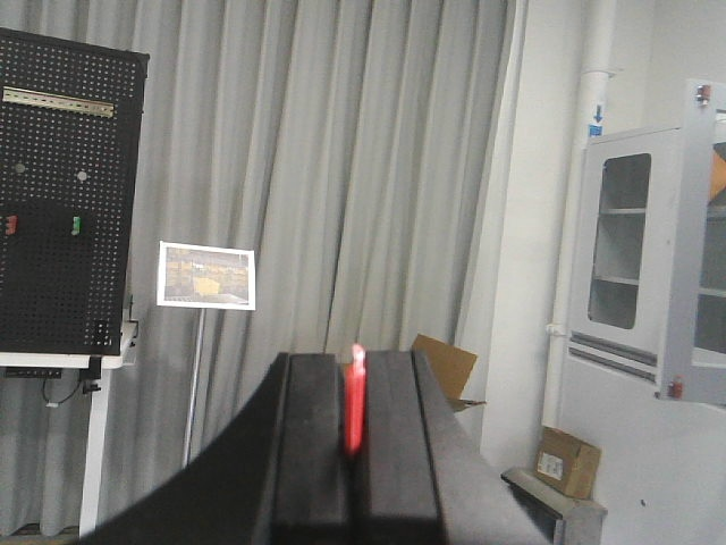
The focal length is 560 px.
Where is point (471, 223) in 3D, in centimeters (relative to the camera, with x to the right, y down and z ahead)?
(52.9, -10.7, 244.9)

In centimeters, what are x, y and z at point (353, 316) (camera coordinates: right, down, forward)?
(1.4, 29.7, 241.5)

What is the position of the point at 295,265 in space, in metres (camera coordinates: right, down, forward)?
(-0.227, 0.073, 2.319)

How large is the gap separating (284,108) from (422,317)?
1.041m

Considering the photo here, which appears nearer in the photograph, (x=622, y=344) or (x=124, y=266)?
(x=124, y=266)

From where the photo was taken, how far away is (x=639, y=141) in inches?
80.12

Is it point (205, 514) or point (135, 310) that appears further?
point (135, 310)

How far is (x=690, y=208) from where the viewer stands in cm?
140.0

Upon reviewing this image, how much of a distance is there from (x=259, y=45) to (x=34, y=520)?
193.0cm

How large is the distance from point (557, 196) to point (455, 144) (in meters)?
0.517

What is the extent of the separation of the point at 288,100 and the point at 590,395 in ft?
5.340

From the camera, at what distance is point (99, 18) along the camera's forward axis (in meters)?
2.087

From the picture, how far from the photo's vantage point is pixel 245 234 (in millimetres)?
2187

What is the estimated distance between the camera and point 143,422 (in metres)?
2.091

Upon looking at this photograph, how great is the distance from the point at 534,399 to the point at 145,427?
5.297 ft

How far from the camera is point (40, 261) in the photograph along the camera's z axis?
136.7 cm

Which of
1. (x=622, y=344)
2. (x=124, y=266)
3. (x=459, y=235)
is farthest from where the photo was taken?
(x=459, y=235)

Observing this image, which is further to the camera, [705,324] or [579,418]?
[579,418]

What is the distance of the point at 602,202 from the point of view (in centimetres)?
217.9

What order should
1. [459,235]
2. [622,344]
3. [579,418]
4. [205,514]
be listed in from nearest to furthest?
[205,514], [622,344], [579,418], [459,235]

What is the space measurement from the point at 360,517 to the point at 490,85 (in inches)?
100.95

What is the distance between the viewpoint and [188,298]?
164.1cm

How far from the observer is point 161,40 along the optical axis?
2107mm
